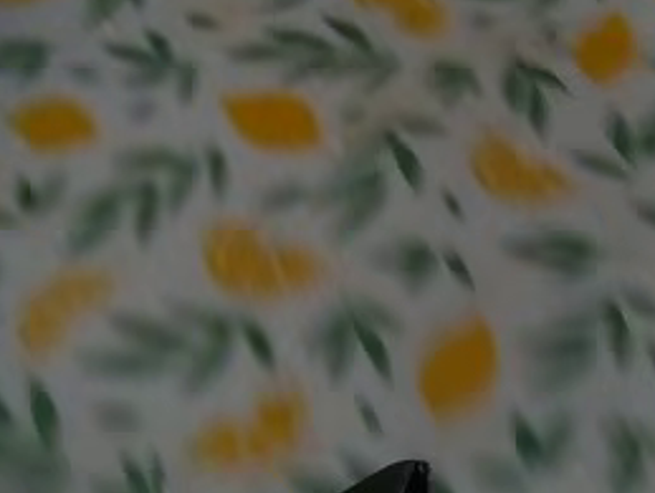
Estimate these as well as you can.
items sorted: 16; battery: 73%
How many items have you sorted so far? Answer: I have sorted 16 items so far.
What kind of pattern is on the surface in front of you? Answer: It has a print of yellow-orange fruit and green leaves on a pale background.
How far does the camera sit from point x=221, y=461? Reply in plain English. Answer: That's 18.1 centimeters.
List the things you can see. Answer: I can see a pale printed surface and the tip of a dark object at the bottom edge.
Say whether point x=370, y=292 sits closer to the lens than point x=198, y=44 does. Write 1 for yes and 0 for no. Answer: 1
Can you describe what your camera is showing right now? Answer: I see a dim, blurry view of a pale surface printed with yellow-orange fruit shapes and green leaves, with a dark object poking in at the bottom edge.
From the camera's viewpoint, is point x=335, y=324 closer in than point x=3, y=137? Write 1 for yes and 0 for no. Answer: 1
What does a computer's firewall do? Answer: Blocks unwanted network traffic
